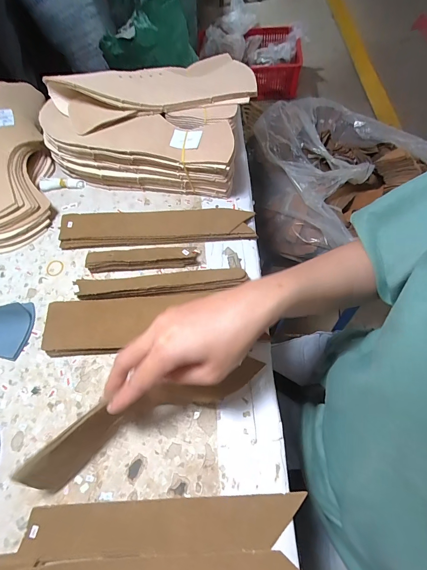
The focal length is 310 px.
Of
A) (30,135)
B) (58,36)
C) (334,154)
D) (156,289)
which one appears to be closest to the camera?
(156,289)

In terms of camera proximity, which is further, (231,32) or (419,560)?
(231,32)

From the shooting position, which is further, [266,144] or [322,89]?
[322,89]

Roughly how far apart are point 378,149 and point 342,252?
459 mm

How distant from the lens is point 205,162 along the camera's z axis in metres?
0.363

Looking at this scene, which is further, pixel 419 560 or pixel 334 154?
pixel 334 154

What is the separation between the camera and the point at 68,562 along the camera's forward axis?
0.260 metres

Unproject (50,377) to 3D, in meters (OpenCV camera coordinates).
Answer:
(-0.174, 0.099, 0.333)

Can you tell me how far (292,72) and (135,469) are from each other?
2.155m

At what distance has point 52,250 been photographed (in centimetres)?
40.4

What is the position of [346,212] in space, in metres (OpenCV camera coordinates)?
(0.270, -0.146, 0.629)

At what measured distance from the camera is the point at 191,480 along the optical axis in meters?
0.283

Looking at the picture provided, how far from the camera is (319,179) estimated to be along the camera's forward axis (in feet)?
1.959

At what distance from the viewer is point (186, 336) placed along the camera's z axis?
22.5 centimetres

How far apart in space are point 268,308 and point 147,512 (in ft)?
0.690

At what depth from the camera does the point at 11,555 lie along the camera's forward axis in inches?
10.31

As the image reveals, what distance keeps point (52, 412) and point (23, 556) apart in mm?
113

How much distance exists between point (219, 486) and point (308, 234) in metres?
0.439

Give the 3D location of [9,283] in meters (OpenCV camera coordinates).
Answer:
(-0.254, -0.002, 0.387)

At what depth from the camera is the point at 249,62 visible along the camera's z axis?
6.021 ft

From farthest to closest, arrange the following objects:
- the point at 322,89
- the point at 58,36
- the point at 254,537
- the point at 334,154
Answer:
the point at 322,89, the point at 58,36, the point at 334,154, the point at 254,537

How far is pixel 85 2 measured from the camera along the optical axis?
1.631 meters

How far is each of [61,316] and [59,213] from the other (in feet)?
0.549
